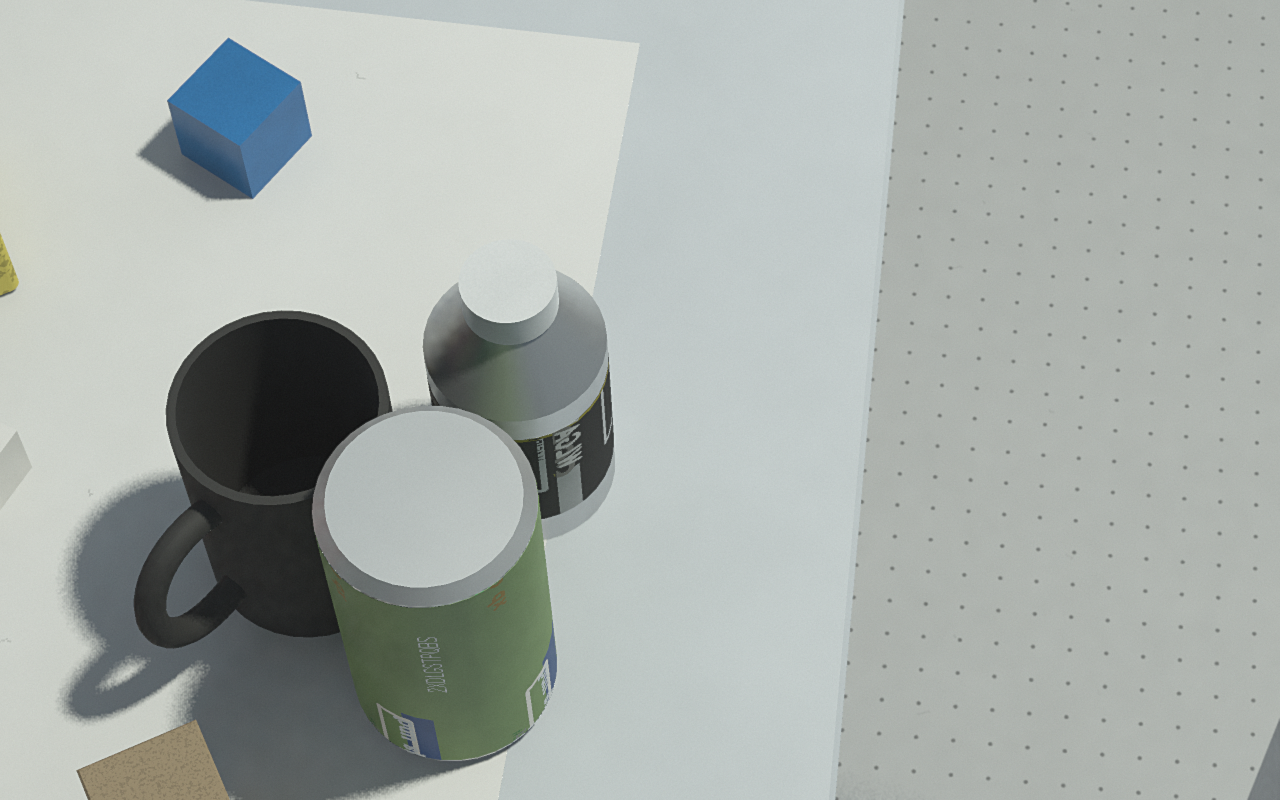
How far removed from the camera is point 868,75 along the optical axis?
109.5cm

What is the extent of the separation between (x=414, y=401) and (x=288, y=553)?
0.367ft

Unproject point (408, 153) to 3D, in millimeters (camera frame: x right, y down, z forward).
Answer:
(-83, -89, 1083)

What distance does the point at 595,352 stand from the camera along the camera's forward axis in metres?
0.94

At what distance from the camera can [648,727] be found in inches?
38.21

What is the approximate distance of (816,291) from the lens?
1050mm

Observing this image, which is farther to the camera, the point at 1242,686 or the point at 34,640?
the point at 1242,686

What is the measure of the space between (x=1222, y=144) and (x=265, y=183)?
1.24 meters

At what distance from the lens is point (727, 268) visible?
1.06 metres

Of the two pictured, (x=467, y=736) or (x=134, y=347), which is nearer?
(x=467, y=736)

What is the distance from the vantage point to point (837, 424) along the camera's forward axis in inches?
40.31

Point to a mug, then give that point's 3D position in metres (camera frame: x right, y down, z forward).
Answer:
(258, 442), at (-0.126, 0.014, 0.999)

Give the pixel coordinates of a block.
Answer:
[240,117]

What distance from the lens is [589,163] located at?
107.9 centimetres

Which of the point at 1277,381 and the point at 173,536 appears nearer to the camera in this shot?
the point at 173,536

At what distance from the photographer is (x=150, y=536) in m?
1.01

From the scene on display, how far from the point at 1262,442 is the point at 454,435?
4.154 feet

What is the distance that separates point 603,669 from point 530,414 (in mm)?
99

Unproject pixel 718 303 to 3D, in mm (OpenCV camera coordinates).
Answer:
(27, -34, 1049)
